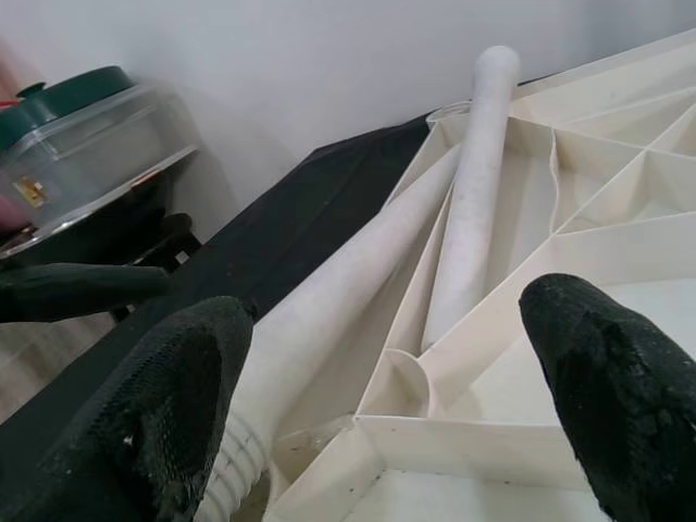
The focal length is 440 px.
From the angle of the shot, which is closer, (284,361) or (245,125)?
(284,361)

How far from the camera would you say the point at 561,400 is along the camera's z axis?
3.29 inches

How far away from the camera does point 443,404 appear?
0.19 m

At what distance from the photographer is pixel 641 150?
248 mm

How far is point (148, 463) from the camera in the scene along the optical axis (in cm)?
6.1

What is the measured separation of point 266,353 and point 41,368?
989 millimetres

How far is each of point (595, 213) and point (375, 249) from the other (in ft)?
0.38

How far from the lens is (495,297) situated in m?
0.20

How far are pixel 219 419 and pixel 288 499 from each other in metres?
0.09

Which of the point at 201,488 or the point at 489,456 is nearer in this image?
the point at 201,488

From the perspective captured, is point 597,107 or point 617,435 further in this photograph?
point 597,107

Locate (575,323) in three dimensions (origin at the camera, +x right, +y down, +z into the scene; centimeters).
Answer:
(4.1, 1.2, 7.9)

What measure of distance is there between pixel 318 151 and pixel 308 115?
6.9 cm

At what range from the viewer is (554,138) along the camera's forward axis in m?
0.31

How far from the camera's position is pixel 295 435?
167 mm

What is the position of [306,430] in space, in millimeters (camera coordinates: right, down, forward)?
(-16, 66, 170)

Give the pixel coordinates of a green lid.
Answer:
[74,99]

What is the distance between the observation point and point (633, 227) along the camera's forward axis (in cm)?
19.8
